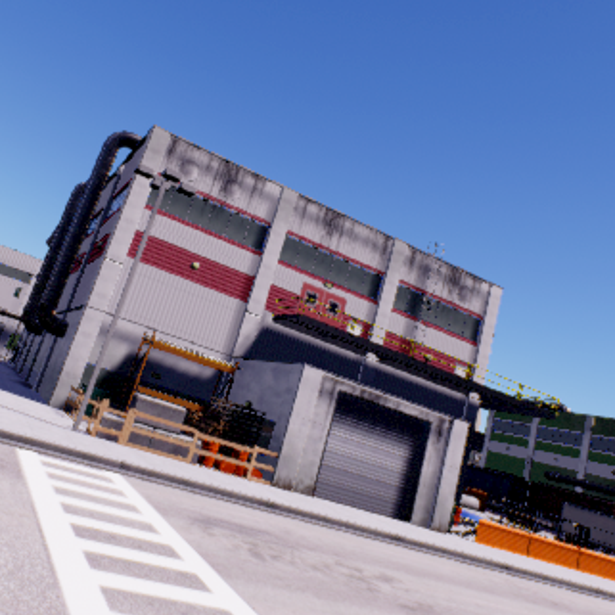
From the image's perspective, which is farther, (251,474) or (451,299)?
(451,299)

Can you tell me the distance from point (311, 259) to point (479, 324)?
42.3ft

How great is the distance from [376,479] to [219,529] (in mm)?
14568

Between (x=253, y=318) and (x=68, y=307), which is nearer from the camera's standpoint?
(x=253, y=318)

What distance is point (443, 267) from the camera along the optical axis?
4003 centimetres

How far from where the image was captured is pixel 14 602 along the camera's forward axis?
6523mm

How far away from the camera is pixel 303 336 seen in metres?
34.9

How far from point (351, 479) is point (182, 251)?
13.9 meters

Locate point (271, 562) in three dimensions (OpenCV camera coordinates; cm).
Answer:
(-80, 494, 1263)

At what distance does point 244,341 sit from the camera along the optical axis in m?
32.9

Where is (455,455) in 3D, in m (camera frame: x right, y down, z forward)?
(6.42, 6.46, 29.13)

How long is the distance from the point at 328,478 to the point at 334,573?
13.0 m

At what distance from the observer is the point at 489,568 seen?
923 inches

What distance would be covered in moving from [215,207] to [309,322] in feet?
26.5

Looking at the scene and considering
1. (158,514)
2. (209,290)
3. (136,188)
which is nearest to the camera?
(158,514)

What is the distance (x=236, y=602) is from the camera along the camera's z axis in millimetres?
9236

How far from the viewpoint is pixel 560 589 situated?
24716 mm

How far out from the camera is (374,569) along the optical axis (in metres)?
15.7

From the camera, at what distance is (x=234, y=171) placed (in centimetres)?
3319

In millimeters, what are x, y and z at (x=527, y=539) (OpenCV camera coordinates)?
(10055, 10632, 31100)

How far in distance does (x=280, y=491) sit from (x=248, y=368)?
8.05 meters

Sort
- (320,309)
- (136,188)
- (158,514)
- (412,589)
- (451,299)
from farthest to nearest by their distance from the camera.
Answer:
(451,299), (320,309), (136,188), (412,589), (158,514)

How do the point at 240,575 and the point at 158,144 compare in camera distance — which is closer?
the point at 240,575
